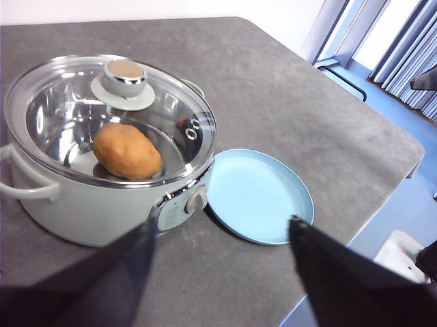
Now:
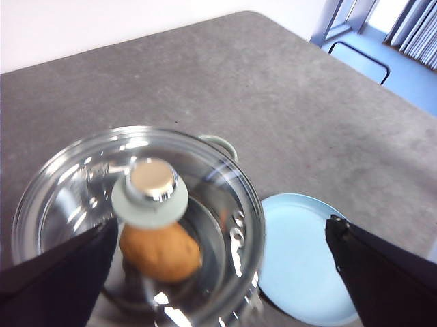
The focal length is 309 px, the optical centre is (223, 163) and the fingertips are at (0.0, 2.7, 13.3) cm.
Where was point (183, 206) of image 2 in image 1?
[147, 103]
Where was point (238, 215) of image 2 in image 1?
[193, 122]
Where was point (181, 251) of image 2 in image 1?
[144, 151]
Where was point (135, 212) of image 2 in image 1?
[108, 96]
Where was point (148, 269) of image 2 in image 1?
[114, 161]
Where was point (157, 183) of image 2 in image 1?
[129, 75]
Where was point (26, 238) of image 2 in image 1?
[14, 110]
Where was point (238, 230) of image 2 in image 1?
[192, 130]
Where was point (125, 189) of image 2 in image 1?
[102, 78]
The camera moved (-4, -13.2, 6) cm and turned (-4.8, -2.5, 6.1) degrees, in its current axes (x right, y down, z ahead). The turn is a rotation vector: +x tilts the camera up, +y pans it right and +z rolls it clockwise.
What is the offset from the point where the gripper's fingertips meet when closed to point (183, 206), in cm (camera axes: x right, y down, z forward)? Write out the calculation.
Same point in image 1: (147, 103)
Lens distortion: small
With the camera's turn undone = (147, 103) rotated by (4.8, 2.5, -6.1) degrees = (152, 84)
Shift in y = 84 − 206 = -122 px
Pixels from centre = 84 − 163 = -79 px
Depth = (focal length × move down − pixels from centre × move ahead) / shift = (309 × (-13.2) − (-79) × 6) / (-122) = (-4078.8 − (-474)) / (-122) = -3604.8 / (-122) = 29.5 cm
Right of the camera = (x − centre x) × depth / focal length = (183 − 223) × 29.5 / 309 = -3.8 cm
Down from the camera = (y − centre y) × depth / focal length = (206 − 163) × 29.5 / 309 = 4.1 cm
From the fingertips = (right, down, depth) − fingertips = (-3.8, 4.1, 29.5) − (0.0, 2.7, 13.3) = (-3.8, 1.4, 16.2) cm
Between the fingers? no
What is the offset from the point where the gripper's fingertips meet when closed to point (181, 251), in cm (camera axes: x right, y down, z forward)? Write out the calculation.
Same point in image 1: (144, 151)
Lens distortion: small
With the camera's turn undone = (144, 151) rotated by (4.8, 2.5, -6.1) degrees = (156, 133)
Shift in y = 133 − 251 = -118 px
Pixels from centre = 133 − 163 = -30 px
Depth = (focal length × move down − pixels from centre × move ahead) / shift = (309 × (-13.2) − (-30) × 6) / (-118) = (-4078.8 − (-180)) / (-118) = -3898.8 / (-118) = 33.0 cm
Right of the camera = (x − centre x) × depth / focal length = (181 − 223) × 33.0 / 309 = -4.5 cm
Down from the camera = (y − centre y) × depth / focal length = (251 − 163) × 33.0 / 309 = 9.4 cm
From the fingertips = (right, down, depth) − fingertips = (-4.5, 9.4, 33.0) − (0.0, 2.7, 13.3) = (-4.5, 6.7, 19.7) cm
Between the fingers? no
